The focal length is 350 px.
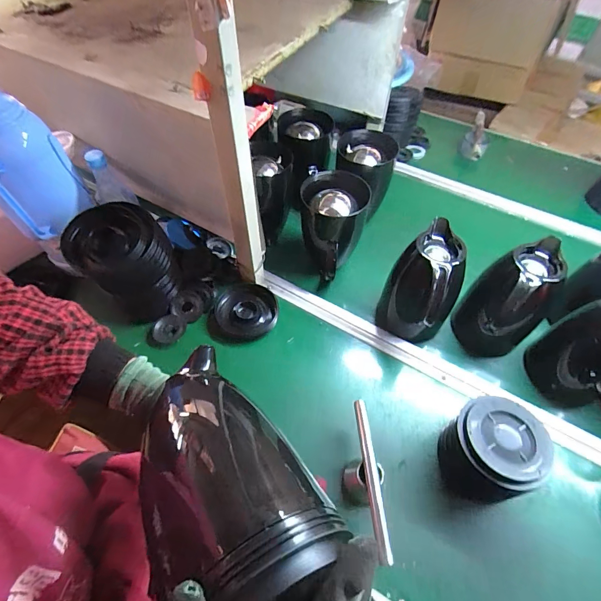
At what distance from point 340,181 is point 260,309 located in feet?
0.965

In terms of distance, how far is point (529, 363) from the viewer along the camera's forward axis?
0.618 m

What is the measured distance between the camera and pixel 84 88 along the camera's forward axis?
635mm

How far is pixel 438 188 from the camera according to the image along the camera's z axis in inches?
35.04

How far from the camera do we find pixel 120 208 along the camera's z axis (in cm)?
57.6

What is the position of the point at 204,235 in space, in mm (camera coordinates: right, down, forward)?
(-213, -145, 773)

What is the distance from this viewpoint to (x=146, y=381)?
14.72 inches

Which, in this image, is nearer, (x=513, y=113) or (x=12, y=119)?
(x=12, y=119)

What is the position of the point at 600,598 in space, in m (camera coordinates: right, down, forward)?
(0.394, 0.392, 0.457)

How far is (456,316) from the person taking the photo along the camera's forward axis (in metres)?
0.671

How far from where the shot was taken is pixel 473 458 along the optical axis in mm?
460

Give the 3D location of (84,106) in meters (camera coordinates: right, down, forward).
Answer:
(-0.421, -0.378, 0.679)

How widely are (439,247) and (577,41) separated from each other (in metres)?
2.317

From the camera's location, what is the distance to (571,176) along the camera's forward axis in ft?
3.258

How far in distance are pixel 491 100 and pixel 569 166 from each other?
559mm

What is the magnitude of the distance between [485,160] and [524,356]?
654 millimetres

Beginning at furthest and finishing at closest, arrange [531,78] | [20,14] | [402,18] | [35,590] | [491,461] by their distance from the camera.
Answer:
[531,78] > [20,14] > [402,18] > [491,461] > [35,590]

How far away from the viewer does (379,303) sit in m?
0.695

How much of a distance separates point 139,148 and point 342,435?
661 mm

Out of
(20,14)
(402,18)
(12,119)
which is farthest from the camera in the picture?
(20,14)

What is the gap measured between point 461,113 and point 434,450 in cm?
141.3

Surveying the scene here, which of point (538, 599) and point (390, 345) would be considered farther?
point (390, 345)

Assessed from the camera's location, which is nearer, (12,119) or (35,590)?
(35,590)
